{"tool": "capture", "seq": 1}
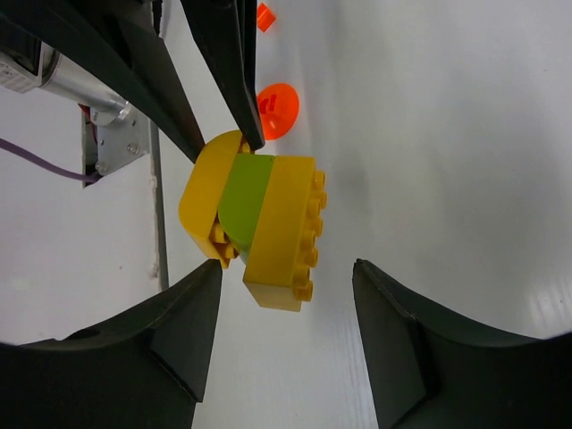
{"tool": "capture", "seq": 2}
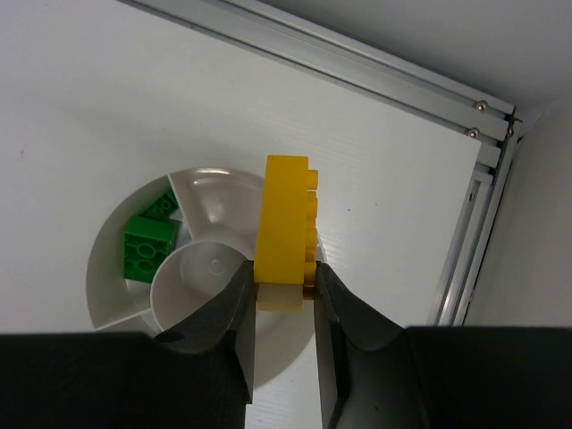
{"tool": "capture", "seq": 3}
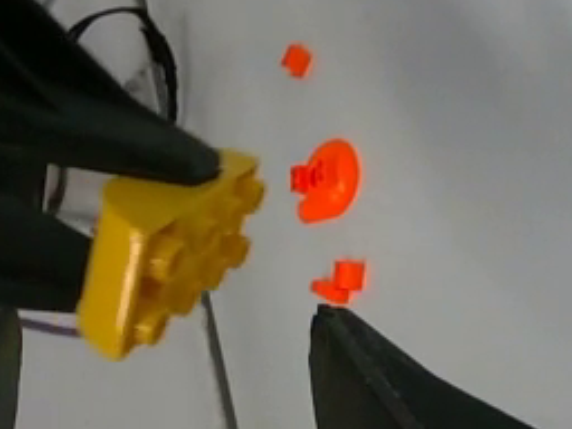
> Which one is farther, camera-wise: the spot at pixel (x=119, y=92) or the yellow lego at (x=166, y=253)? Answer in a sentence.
That's the spot at pixel (x=119, y=92).
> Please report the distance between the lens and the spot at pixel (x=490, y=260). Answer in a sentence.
It's about 42.6 centimeters away.
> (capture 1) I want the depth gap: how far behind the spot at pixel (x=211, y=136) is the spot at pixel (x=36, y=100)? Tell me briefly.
by 20.8 centimeters
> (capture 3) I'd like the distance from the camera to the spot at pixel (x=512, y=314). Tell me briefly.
Approximately 41.3 centimeters.
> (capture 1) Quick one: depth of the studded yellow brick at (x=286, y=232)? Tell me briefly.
Approximately 14.1 centimeters.
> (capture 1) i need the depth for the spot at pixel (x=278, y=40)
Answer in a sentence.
That's 29.2 centimeters.
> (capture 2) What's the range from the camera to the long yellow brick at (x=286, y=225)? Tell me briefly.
Close to 14.0 centimeters.
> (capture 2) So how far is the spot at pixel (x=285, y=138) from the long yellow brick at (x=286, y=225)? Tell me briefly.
Roughly 18.6 centimeters in a straight line.
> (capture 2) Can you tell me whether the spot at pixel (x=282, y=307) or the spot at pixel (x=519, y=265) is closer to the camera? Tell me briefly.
the spot at pixel (x=282, y=307)
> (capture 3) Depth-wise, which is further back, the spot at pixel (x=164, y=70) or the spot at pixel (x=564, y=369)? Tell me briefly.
The spot at pixel (x=164, y=70).
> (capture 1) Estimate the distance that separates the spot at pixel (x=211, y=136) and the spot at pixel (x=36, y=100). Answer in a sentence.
I get 39.3 centimeters.
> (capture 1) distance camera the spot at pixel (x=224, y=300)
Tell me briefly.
Depth: 29.2 centimeters.
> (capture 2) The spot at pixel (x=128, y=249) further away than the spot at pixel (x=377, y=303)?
No.
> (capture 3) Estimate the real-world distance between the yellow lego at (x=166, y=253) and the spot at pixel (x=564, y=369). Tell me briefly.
Straight line: 25.8 centimeters.
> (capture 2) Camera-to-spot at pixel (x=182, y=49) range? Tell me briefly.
Looks like 29.5 centimeters.
